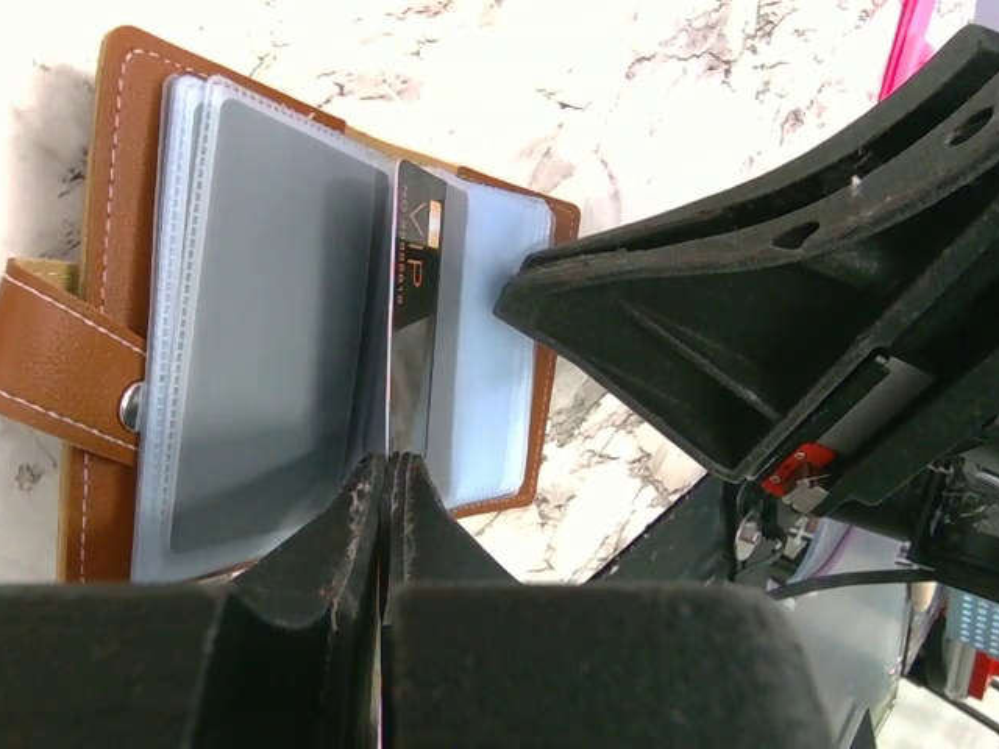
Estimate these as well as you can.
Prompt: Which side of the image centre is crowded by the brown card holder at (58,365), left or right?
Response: left

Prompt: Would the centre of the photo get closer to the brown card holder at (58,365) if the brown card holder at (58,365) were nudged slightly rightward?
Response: yes

